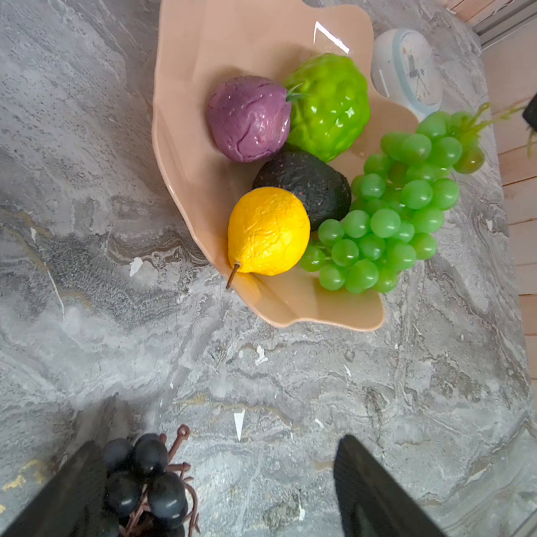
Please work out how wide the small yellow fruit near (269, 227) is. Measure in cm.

5.0

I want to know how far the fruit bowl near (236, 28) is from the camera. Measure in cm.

24.4

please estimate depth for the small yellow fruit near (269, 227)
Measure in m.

0.194

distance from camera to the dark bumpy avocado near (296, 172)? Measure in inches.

9.2

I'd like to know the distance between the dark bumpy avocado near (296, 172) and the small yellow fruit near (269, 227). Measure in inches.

2.4

